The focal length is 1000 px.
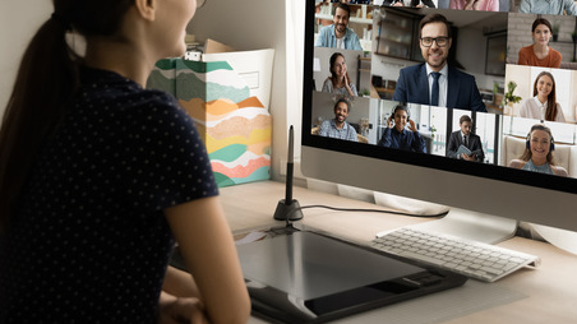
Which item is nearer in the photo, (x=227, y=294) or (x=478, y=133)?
(x=227, y=294)

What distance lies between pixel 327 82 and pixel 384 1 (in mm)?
213

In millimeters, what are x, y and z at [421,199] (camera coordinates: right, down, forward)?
(238, 67, 1774)

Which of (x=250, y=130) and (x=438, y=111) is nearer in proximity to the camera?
(x=438, y=111)

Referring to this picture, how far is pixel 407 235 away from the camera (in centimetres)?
183

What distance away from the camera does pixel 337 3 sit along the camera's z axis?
189 centimetres

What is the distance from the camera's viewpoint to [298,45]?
7.69 ft

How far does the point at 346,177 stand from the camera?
192 centimetres

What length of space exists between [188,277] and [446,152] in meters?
0.52

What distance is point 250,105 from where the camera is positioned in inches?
91.8

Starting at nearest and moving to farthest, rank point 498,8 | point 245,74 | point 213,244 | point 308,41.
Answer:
point 213,244 → point 498,8 → point 308,41 → point 245,74

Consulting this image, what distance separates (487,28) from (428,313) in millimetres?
495

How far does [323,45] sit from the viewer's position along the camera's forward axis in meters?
1.93

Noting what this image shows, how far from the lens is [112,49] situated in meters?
1.40

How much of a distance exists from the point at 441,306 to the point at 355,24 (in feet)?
2.01

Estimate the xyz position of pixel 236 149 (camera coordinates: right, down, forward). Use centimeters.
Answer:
(-12, -3, 230)

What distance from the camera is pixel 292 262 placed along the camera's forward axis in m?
1.65

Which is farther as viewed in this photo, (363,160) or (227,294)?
(363,160)

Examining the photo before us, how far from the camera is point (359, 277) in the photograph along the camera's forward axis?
1570 mm

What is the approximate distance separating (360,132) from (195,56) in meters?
0.53

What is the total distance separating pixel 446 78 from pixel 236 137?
716 mm

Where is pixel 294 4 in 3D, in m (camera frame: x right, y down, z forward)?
(0.01, -0.37, 2.32)

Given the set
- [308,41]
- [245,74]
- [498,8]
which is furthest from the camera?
[245,74]
